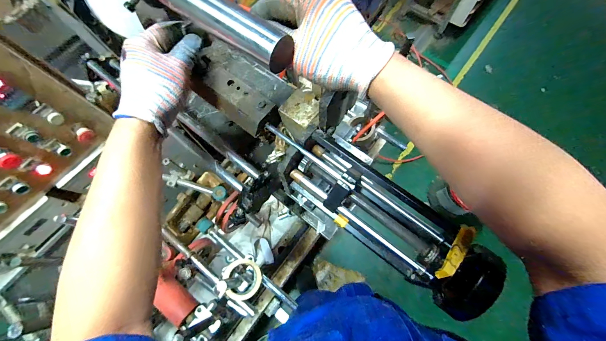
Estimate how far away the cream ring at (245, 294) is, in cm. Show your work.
Opposite edges: (242, 258), (242, 301)
Actual span: about 11.6 cm
Apparent span = 301 - 258 = 43 px
Focal length: about 260 px
Distance from the camera = focal length * actual span / apparent span = 260 * 11.6 / 43 = 70.1 cm
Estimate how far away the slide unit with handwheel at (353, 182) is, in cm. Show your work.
Opposite edges: (265, 124), (493, 304)
Actual span: about 40.4 cm
Apparent span = sqrt((493 - 265)^2 + (304 - 124)^2) = 290 px
Distance from the camera = focal length * actual span / apparent span = 260 * 40.4 / 290 = 36.2 cm
